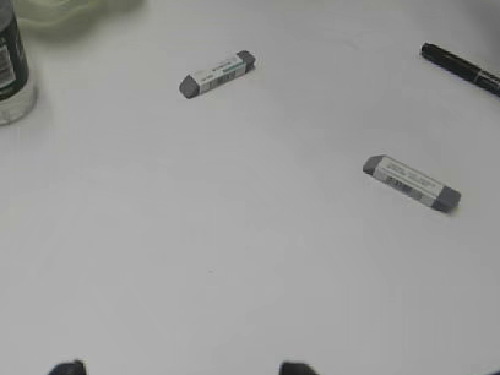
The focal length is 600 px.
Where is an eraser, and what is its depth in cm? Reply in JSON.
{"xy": [389, 170], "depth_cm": 41.8}
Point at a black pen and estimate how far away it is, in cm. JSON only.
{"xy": [431, 52], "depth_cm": 48.7}
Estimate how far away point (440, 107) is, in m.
0.463
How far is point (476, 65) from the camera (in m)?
0.475
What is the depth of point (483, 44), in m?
0.500
